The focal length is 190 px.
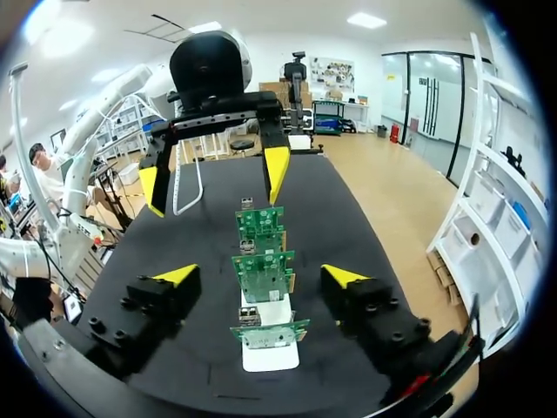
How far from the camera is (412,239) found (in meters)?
1.213

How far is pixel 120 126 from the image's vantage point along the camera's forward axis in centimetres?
343.0

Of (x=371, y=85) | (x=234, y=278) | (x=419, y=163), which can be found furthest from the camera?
(x=371, y=85)

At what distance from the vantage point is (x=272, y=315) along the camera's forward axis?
0.252 metres

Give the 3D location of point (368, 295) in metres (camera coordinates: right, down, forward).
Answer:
(0.046, 0.042, 0.066)

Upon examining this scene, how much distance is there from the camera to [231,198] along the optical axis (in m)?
0.533

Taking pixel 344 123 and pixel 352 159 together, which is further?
pixel 344 123

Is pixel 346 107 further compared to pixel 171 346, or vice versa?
pixel 346 107

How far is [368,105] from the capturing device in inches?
137.84

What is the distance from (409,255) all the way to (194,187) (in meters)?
1.541

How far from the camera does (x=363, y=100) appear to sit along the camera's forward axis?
135.73 inches

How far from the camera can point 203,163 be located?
771 millimetres

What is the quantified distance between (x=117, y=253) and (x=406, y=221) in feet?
6.671

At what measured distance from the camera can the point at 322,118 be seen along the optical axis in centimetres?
343.7

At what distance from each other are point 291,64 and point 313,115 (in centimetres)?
170.7

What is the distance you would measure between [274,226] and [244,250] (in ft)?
0.287

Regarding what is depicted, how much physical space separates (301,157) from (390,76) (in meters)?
4.545

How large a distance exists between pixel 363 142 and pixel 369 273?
3.655 metres

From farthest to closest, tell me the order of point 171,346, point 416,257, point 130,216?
point 130,216
point 416,257
point 171,346

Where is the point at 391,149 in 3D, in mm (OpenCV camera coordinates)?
(2446, -1068, 2923)

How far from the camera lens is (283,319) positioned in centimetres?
24.6

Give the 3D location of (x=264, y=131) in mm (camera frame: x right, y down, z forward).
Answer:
(-3, -60, 146)

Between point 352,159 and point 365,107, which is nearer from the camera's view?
point 352,159
